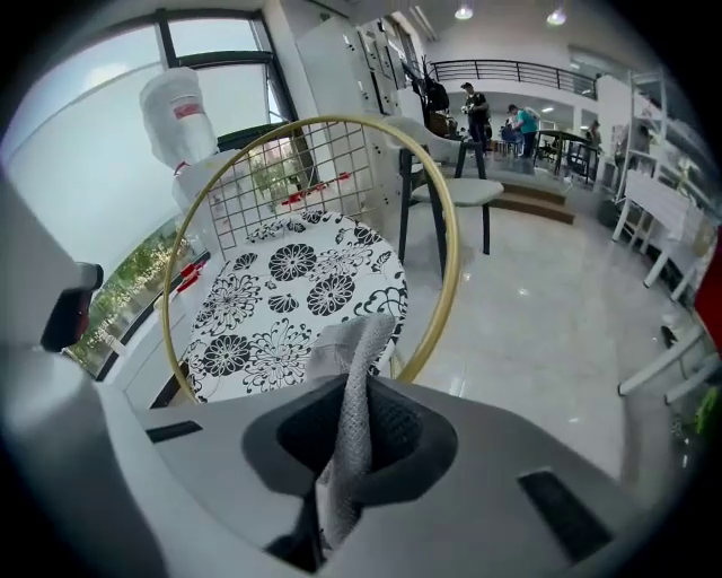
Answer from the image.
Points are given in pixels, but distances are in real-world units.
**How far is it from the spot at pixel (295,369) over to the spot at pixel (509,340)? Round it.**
80 cm

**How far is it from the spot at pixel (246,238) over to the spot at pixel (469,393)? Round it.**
82 cm

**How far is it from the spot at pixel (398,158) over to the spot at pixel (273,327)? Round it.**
73 cm

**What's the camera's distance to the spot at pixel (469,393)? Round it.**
48 cm

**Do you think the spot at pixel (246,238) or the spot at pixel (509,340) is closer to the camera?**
The spot at pixel (246,238)

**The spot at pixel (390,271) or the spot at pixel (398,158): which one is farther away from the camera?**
The spot at pixel (398,158)

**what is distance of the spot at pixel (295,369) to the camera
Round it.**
21 cm

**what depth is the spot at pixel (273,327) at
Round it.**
26 cm

